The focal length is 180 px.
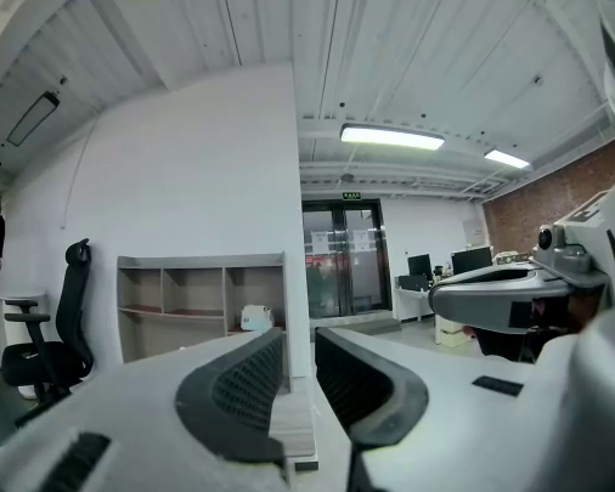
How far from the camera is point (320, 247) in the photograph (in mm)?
3486

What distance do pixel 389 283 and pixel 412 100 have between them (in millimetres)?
3007

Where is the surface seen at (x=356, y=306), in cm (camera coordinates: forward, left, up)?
(338.2, -94.3, -116.3)

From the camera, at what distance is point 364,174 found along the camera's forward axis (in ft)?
9.30

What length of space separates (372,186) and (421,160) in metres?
1.04

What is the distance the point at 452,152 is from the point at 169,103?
12.056ft

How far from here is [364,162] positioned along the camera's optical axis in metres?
2.53

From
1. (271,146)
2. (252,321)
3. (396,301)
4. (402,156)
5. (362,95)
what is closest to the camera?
(252,321)

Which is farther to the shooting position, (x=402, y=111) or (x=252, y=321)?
(x=402, y=111)

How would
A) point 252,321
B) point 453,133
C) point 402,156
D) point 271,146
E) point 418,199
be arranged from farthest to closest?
point 418,199 > point 402,156 > point 453,133 > point 271,146 > point 252,321

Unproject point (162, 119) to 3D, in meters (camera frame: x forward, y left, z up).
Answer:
(0.938, 1.048, 0.921)

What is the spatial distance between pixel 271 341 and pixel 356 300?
3587 mm

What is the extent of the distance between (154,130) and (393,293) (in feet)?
13.24

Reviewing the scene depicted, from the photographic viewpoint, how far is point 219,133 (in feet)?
3.08

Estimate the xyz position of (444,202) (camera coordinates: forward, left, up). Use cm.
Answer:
(372.0, -321.8, 99.9)

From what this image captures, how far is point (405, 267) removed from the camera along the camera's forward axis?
3.44 m

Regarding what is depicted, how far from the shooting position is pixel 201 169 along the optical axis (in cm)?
89.4

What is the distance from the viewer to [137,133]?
2.991 feet

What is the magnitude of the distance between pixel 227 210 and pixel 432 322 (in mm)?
3919

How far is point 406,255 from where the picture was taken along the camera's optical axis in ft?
11.39

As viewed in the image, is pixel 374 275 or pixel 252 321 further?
pixel 374 275

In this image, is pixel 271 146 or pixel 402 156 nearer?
pixel 271 146

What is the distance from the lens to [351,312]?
11.011ft
